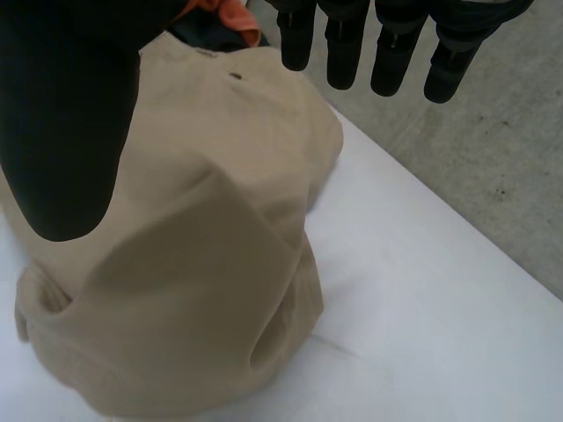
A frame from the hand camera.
Which is closer to where the photo was taken from, pixel x=435, y=164 or pixel x=420, y=306?
Options: pixel x=420, y=306 | pixel x=435, y=164
Answer: pixel x=420, y=306
For the log: distance between pixel x=506, y=236 and pixel x=420, y=306?
Options: 10.4 inches | 14.7 inches
Answer: 14.7 inches
Compute the norm of the vector from pixel x=547, y=65 to pixel x=435, y=164.
Options: 8.9 inches | 5.0 inches
Answer: 8.9 inches
closer to camera: pixel x=406, y=309 or pixel x=486, y=185?
Options: pixel x=486, y=185 | pixel x=406, y=309
Answer: pixel x=406, y=309
what is distance of pixel x=506, y=236 to the camera
Options: 40.3 inches | 23.8 inches
Answer: 23.8 inches
At what distance from the camera does pixel x=554, y=149 appear?
Options: 43.8 inches | 21.5 inches
Answer: 21.5 inches
